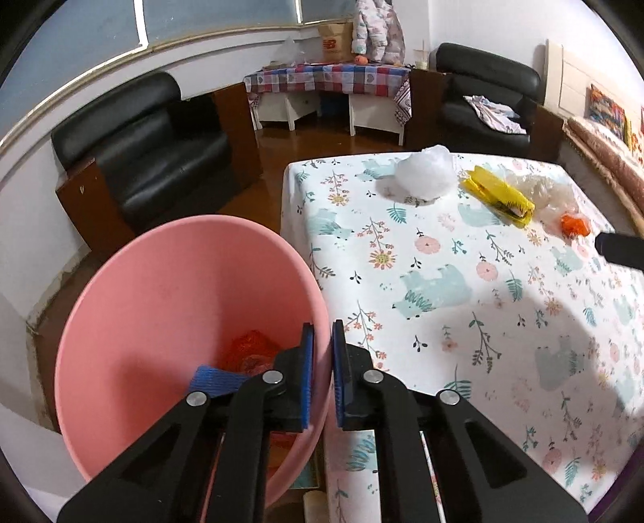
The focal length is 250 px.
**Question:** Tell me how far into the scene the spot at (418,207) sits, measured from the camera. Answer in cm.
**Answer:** 22.7 cm

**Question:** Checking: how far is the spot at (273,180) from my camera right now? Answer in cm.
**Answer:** 121.3 cm

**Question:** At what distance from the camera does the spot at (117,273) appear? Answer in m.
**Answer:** 0.166 m

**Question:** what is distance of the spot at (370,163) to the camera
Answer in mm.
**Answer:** 269 mm

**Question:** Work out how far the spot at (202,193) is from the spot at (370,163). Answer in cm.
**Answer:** 88.5 cm

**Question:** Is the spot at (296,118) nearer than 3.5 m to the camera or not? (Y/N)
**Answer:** Y

